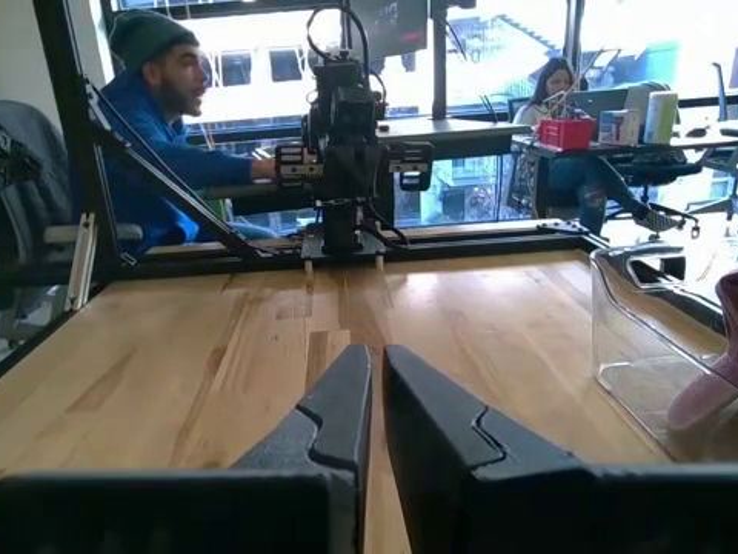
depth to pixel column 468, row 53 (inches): 137
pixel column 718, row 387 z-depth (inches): 11
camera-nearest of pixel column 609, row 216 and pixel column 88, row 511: pixel column 88, row 511
